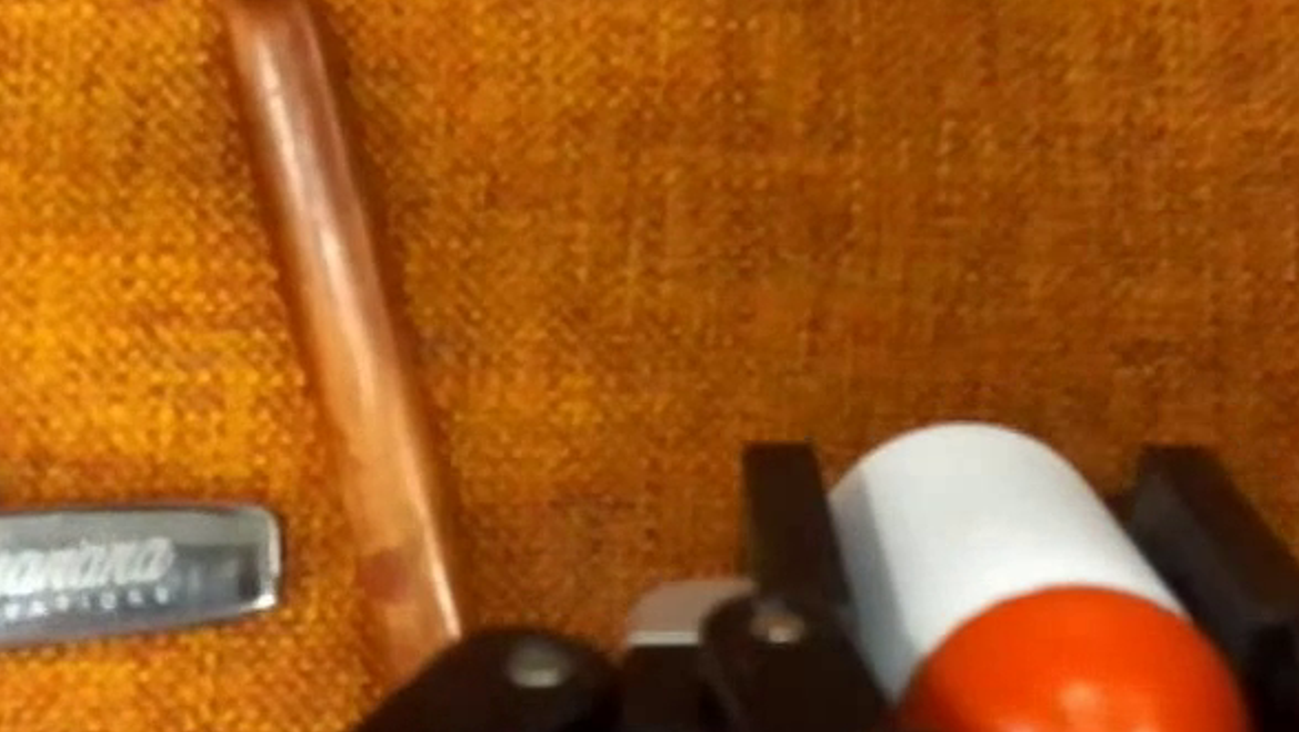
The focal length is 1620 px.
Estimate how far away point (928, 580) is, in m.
0.14
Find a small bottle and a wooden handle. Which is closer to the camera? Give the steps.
Small bottle: pixel (1037, 653), depth ≈ 12.7 cm
Wooden handle: pixel (281, 60), depth ≈ 17.8 cm
Depths: 12.7 < 17.8
Closer to the camera: small bottle
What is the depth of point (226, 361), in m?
0.18
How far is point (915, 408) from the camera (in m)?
0.19
